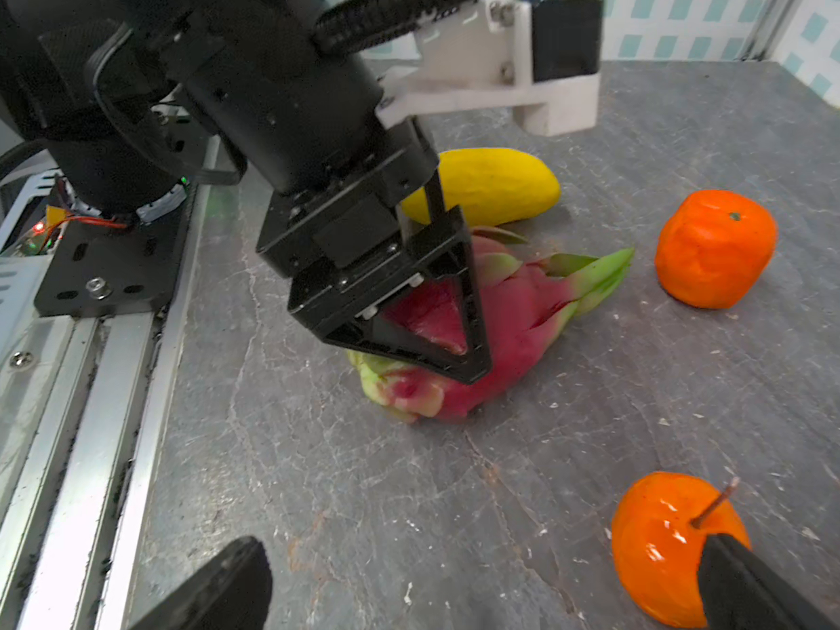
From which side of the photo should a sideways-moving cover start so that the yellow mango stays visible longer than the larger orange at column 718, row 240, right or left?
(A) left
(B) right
(B) right
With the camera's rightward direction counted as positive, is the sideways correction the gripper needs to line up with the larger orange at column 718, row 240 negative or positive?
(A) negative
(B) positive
(B) positive
